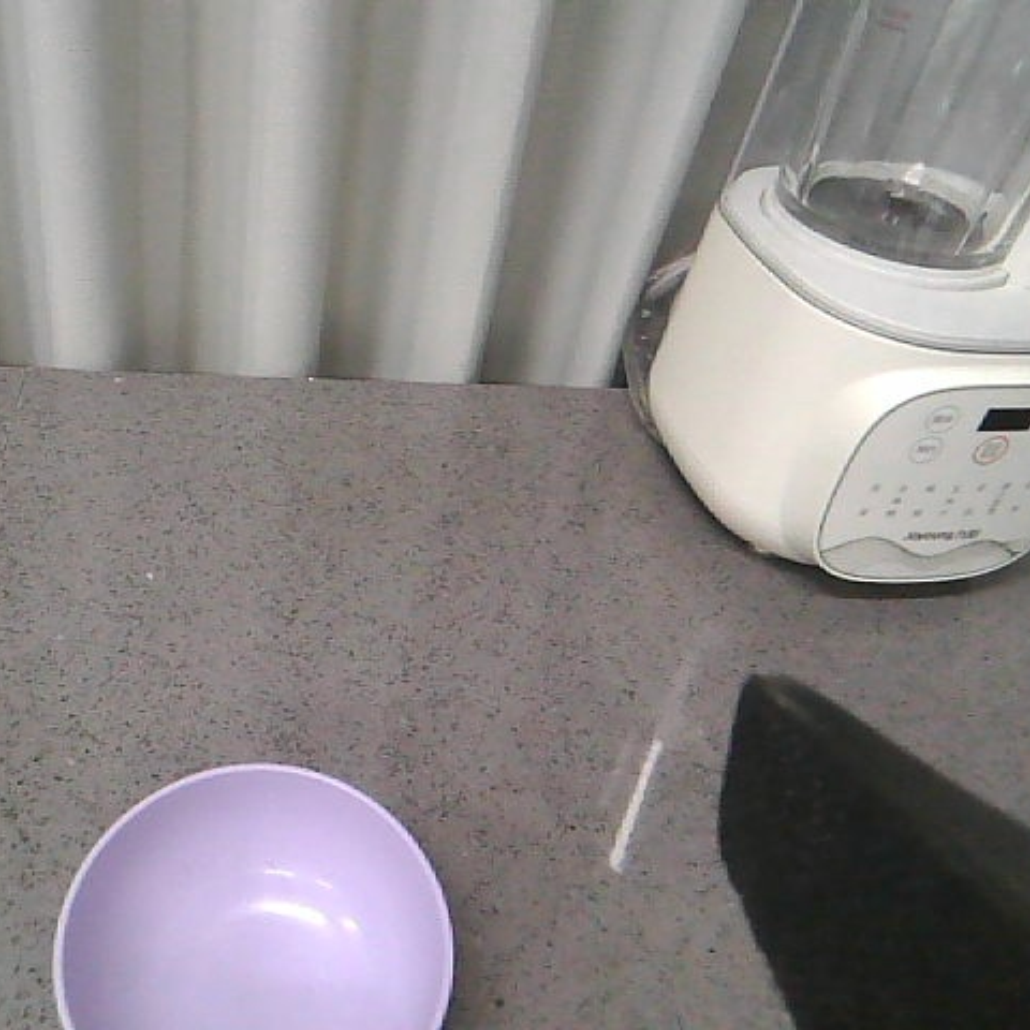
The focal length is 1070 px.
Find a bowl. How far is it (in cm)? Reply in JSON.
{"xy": [260, 900], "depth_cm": 41.4}
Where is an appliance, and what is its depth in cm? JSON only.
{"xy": [850, 385], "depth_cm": 53.0}
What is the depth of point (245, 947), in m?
0.40
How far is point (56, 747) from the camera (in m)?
0.48
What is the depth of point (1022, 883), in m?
0.08
